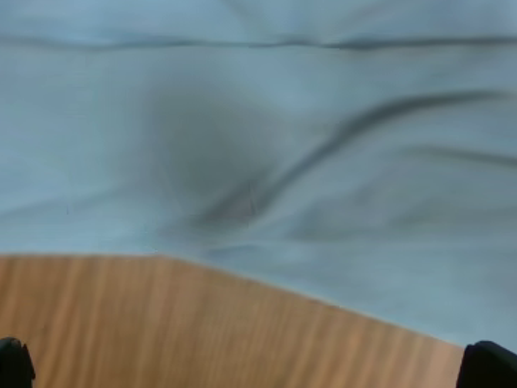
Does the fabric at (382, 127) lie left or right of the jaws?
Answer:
Right.
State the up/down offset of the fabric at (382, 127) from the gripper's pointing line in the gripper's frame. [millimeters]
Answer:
Up by 21 mm.
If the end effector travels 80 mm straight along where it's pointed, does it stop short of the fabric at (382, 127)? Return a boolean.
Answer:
True
